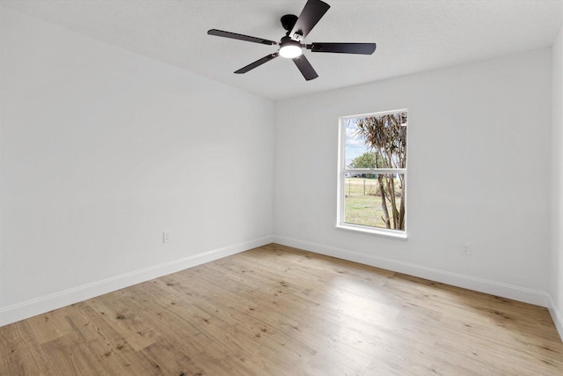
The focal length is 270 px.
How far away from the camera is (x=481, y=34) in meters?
2.33

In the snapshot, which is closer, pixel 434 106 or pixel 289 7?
pixel 289 7

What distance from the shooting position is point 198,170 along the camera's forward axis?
11.6 ft

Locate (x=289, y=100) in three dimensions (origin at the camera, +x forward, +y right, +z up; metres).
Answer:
(4.45, 0.14, 1.45)

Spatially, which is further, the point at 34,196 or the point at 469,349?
the point at 34,196

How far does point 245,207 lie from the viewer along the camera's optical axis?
4238mm

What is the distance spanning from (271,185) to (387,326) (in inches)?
117

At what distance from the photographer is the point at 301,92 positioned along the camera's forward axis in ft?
13.5

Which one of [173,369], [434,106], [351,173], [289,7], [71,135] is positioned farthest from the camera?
[351,173]

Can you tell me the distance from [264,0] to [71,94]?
1.93 m

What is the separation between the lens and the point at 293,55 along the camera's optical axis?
218 cm

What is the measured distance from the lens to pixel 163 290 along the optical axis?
2.81 meters

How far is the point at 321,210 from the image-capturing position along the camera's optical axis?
411cm

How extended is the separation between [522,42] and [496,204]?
1533mm

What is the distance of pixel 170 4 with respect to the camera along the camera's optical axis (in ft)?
6.70

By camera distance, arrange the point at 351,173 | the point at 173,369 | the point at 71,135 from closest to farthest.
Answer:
the point at 173,369, the point at 71,135, the point at 351,173

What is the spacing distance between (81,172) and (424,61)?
3.65 meters

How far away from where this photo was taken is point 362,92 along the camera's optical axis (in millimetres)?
3652

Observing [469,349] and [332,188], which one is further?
[332,188]

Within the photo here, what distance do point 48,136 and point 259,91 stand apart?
105 inches

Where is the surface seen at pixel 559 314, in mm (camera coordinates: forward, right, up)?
(2104, 2193, -998)

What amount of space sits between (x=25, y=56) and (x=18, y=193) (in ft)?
3.68

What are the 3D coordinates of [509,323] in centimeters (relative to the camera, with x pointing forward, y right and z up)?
(222, 190, -113)
